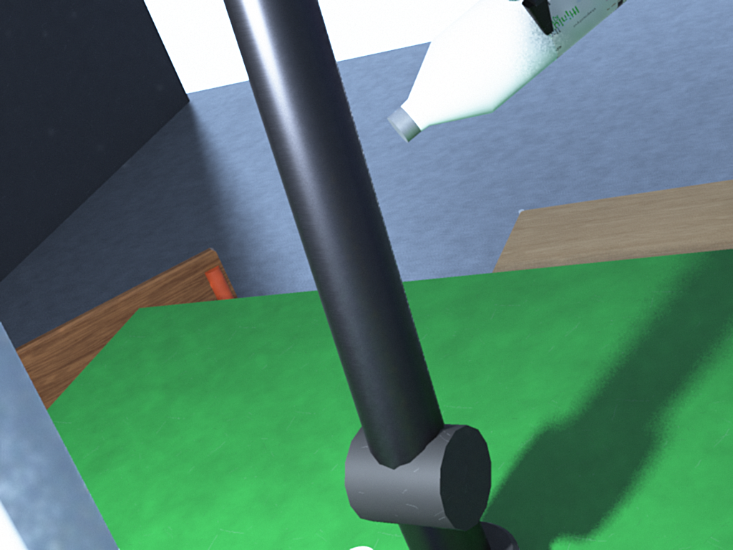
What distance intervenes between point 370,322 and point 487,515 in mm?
297

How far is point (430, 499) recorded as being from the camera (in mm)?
868

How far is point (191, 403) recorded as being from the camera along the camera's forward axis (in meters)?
1.41

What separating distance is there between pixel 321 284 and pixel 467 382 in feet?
1.43

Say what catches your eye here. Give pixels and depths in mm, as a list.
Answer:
- bottle [491, 59]: 1054 mm

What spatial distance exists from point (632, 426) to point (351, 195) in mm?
422

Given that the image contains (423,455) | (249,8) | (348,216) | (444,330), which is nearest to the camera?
(249,8)

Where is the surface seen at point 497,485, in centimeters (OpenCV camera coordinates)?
(12.0, 19.3, 108.0)

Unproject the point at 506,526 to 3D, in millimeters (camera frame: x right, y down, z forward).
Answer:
(122, 219, 1029)

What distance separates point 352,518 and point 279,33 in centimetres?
52.2

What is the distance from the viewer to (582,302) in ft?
4.25

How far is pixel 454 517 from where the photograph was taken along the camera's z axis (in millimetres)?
876

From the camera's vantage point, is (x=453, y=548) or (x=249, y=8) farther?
(x=453, y=548)

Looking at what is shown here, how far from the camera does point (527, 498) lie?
1051 mm

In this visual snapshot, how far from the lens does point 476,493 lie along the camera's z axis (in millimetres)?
905

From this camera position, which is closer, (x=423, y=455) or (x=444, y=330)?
(x=423, y=455)

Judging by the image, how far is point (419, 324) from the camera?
1380 millimetres

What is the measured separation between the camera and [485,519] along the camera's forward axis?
1.05 m
